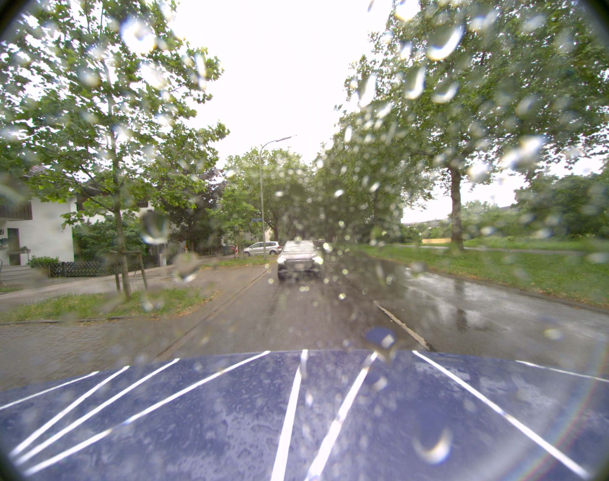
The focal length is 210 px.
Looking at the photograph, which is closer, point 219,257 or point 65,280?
point 65,280

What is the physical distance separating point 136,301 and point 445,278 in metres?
10.4

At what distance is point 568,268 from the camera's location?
7124 millimetres

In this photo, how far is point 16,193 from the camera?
14.8 ft

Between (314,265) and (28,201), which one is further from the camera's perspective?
(314,265)

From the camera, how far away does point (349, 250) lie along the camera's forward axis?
27803mm

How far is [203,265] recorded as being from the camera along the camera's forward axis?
15.6m

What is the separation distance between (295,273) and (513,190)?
101 feet

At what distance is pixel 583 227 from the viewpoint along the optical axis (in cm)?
2116

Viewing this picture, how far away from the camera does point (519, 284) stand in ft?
19.6

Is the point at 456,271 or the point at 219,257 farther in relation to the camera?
the point at 219,257

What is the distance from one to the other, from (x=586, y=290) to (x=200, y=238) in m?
24.9

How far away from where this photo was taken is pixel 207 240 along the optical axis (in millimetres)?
23215

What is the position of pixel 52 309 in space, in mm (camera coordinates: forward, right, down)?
(5668, -6704, 1766)

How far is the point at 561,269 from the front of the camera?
281 inches

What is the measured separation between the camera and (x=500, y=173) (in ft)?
47.9

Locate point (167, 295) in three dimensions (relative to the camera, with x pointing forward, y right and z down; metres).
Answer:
(5.69, -3.67, 1.41)

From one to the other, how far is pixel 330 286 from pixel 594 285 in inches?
261

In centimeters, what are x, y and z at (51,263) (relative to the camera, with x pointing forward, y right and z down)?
(1236, -1468, 119)

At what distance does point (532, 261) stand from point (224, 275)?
552 inches

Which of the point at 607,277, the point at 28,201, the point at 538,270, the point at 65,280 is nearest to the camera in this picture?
the point at 28,201

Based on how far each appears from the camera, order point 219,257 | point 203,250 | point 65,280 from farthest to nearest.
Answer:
point 219,257 > point 203,250 > point 65,280

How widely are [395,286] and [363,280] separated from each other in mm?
1475
